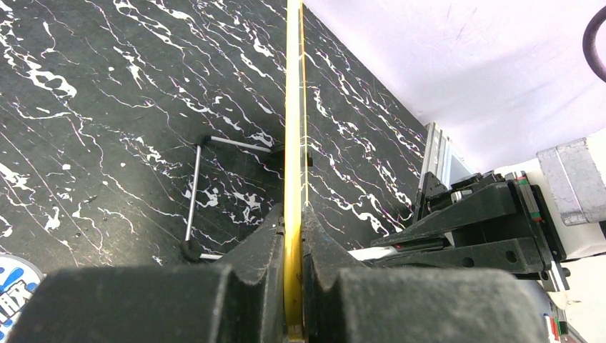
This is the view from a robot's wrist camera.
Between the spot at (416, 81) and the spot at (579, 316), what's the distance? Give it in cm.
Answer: 74.2
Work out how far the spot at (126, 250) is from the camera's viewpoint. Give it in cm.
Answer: 29.4
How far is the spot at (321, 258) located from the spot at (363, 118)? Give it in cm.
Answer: 58.1
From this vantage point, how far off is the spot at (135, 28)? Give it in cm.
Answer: 40.5
